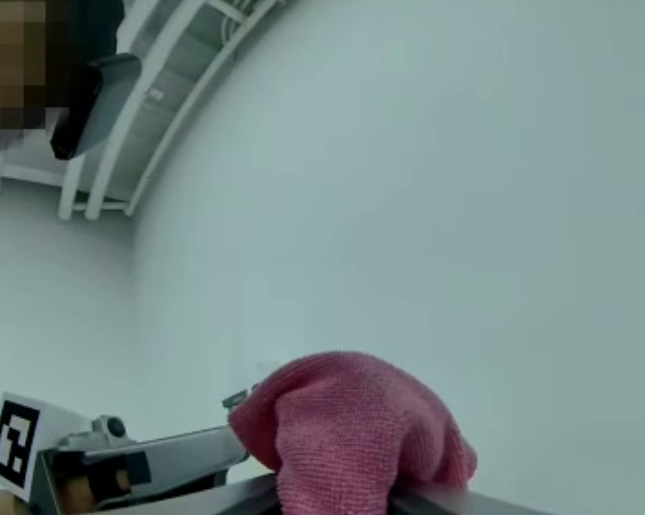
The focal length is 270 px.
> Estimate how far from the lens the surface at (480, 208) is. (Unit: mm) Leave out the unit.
413
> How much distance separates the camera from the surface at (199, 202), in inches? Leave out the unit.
42.3
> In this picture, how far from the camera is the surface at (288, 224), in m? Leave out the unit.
0.694
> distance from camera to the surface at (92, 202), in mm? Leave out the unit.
1472
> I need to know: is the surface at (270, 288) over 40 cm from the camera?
Yes
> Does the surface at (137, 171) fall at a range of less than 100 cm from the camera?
No
